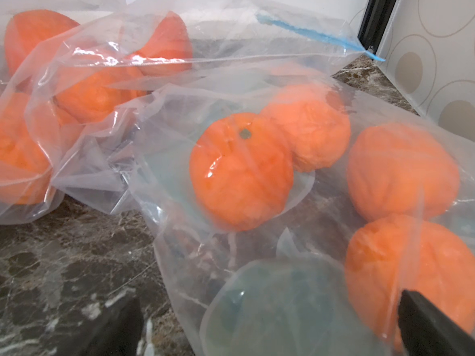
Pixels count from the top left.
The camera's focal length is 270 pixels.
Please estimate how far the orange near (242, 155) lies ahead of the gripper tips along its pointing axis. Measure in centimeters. 7.8 centimeters
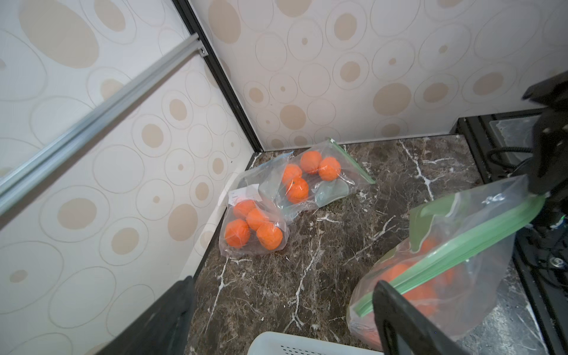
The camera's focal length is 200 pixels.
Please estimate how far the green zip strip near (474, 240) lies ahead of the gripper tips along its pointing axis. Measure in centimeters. 8.6 centimeters
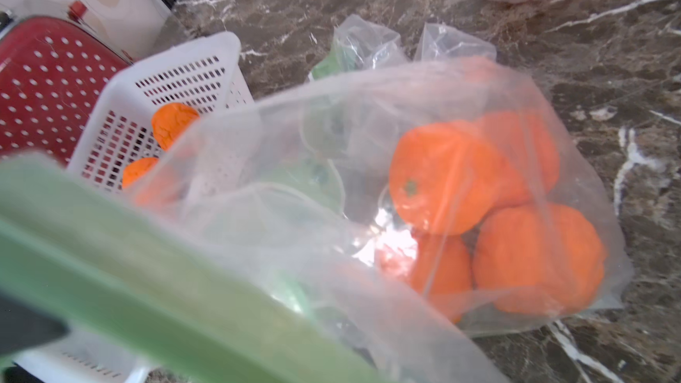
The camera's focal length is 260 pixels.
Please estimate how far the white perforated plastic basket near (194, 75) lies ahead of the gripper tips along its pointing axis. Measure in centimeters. 31.8 centimeters
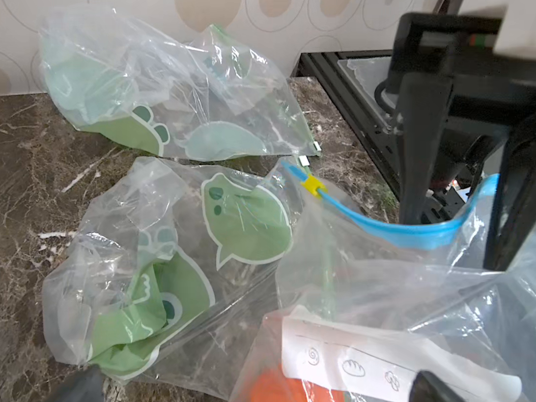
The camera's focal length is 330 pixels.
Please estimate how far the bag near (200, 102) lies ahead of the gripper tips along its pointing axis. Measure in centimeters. 34.1 centimeters
